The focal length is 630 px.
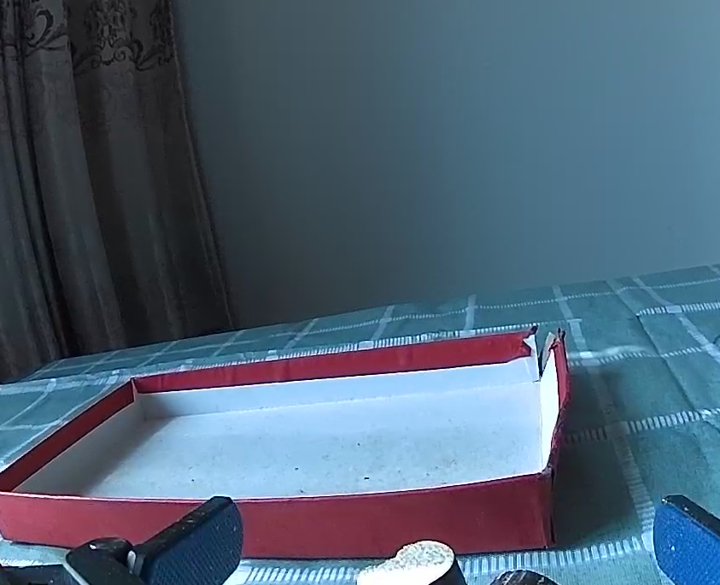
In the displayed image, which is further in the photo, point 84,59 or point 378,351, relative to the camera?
point 84,59

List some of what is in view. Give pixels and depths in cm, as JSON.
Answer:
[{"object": "red box", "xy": [286, 524], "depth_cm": 25.3}]

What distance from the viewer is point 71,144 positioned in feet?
3.558

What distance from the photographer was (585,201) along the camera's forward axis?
110.8 centimetres

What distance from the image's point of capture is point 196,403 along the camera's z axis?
0.468m

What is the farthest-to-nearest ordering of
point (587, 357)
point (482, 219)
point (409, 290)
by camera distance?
point (409, 290) → point (482, 219) → point (587, 357)

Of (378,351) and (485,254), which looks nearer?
(378,351)

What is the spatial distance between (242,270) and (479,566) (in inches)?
50.31

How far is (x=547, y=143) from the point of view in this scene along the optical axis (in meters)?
1.113

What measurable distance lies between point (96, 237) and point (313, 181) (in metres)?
0.464

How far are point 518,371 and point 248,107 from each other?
1118 millimetres

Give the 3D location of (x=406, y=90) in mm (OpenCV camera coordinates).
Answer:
(84, -396, 1207)

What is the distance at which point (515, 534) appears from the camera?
0.762 feet

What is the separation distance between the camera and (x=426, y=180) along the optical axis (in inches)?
48.47

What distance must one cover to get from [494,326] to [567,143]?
0.667 m

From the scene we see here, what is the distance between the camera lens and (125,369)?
0.617 meters

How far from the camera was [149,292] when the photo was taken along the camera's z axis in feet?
4.283

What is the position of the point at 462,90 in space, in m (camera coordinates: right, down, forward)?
(0.185, -0.384, 1.161)
